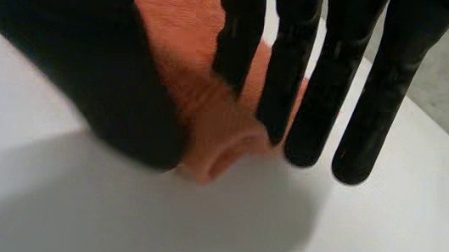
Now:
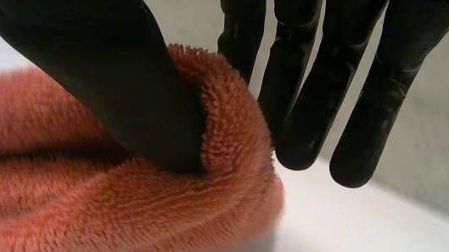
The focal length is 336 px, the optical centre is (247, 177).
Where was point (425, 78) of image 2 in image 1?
out of view
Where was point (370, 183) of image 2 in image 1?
hidden
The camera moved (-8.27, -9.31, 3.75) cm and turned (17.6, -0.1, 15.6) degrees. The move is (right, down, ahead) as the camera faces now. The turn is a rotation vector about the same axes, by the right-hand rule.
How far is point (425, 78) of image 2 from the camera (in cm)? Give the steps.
Same point in image 1: out of view, so can't triangulate
Depth by eye ≈ 53.2 cm
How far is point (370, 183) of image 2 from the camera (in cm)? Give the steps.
Same point in image 1: hidden, so can't triangulate
Depth by eye ≈ 55.9 cm
